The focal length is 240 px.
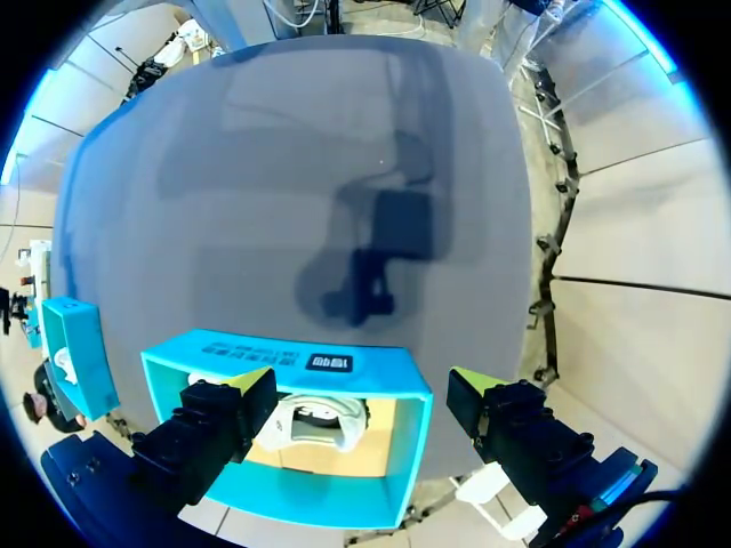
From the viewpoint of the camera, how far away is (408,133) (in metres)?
0.344

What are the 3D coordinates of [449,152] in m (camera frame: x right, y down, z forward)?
(0.144, -0.214, 0.348)

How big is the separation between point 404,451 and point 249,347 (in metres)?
0.264

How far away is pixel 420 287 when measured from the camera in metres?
0.357

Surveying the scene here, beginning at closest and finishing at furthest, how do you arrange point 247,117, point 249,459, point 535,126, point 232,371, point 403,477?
point 232,371 → point 403,477 → point 247,117 → point 249,459 → point 535,126

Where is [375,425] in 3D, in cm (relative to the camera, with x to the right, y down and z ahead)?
(2.0, 25.1, 36.2)

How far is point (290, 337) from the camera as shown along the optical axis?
35.5cm

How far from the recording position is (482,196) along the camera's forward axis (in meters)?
0.354

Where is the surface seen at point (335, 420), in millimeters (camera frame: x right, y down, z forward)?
(-41, 205, 307)

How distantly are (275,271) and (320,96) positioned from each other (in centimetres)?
31.8

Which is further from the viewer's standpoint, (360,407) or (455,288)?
(455,288)

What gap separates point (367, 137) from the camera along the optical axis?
34.2 centimetres

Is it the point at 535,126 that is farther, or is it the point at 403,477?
the point at 535,126

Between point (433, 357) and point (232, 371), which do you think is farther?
point (433, 357)

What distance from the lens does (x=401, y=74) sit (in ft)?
1.100

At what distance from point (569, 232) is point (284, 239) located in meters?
1.493

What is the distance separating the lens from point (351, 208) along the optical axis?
13.70 inches

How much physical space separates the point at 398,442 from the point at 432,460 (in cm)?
15.3

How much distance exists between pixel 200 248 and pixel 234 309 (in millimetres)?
124

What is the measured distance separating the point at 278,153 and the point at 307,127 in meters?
0.067

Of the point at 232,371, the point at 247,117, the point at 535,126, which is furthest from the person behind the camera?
the point at 535,126

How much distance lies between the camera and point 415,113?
342 mm

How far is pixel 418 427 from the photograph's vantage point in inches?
9.20
